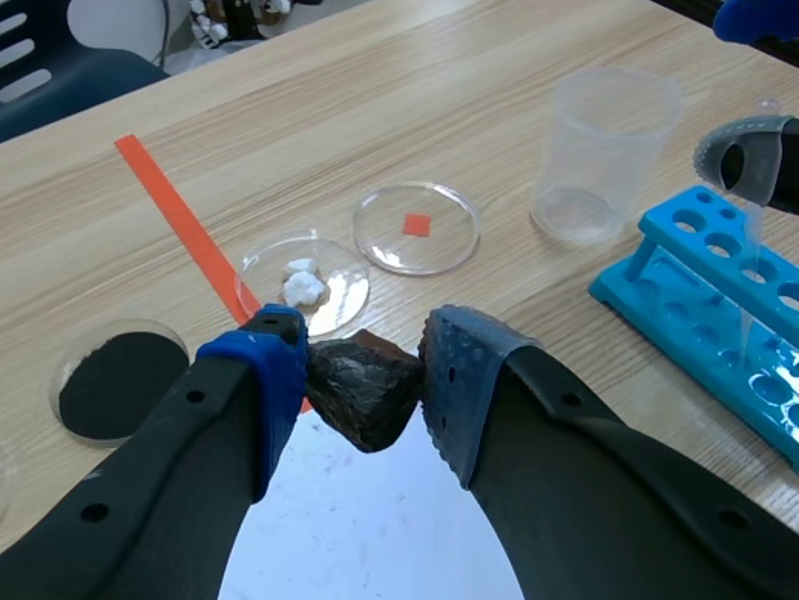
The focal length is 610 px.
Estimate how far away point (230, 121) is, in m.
0.539
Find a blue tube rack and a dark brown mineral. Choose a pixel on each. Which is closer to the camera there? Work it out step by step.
Blue tube rack: pixel (684, 286), depth ≈ 38.4 cm
Dark brown mineral: pixel (364, 381), depth ≈ 14.1 cm
Depths: 14.1 < 38.4
Answer: dark brown mineral
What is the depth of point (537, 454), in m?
0.104
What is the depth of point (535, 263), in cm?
42.3
